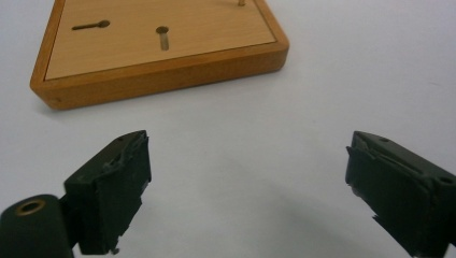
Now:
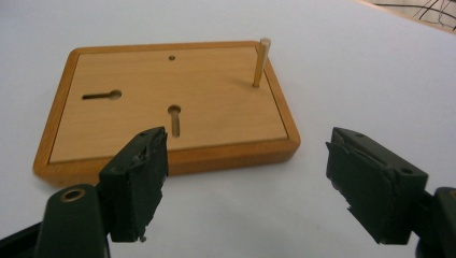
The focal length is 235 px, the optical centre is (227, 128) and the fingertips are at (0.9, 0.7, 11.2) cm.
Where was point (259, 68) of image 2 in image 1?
out of view
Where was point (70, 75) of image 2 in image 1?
[59, 13]
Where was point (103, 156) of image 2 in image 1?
[96, 70]
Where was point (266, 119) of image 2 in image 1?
[253, 29]
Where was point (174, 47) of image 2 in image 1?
out of view
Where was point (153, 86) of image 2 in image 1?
[140, 14]
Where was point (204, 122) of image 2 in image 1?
[192, 36]
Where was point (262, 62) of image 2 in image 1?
out of view
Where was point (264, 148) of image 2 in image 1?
[252, 51]
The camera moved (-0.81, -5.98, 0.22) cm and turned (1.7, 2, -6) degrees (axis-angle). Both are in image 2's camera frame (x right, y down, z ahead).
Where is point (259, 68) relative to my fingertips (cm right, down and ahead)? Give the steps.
Match in image 1: out of view, so can't triangulate
Estimated depth ≈ 18.0 cm
Right of the camera = (x − centre x) × depth ÷ focal length = (259 − 227) × 18.0 ÷ 235 = 2.5 cm
Down from the camera = (y − centre y) × depth ÷ focal length = (68 − 128) × 18.0 ÷ 235 = -4.6 cm
From the fingertips = (right, down, depth) − fingertips = (2.5, -4.6, 18.0) − (0.9, 0.7, 11.2) = (1.6, -5.3, 6.8) cm
Is that point where the fingertips would close? no
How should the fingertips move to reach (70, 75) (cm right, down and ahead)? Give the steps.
Match in image 1: (59, 13)
Lens distortion: small
Without the rotation = (59, 13) rotated by (-1.7, -2, 6) degrees = (62, 1)
Disparity in y = 1 − 75 = -74 px
Pixels from centre = 1 − 128 = -127 px
Depth = (focal length × move down − pixels from centre × move ahead) ÷ disparity = (235 × (-5.98) − (-127) × 0.22) ÷ (-74) = (-1405.3 − (-27.94)) ÷ (-74) = -1377.36 ÷ (-74) = 18.6 cm
Right of the camera ≈ -12.6 cm
Down from the camera ≈ -4.2 cm
From the fingertips = (right, down, depth) − fingertips = (-12.6, -4.2, 18.6) − (0.9, 0.7, 11.2) = (-13.5, -4.9, 7.4) cm
Is that point where the fingertips would close? no
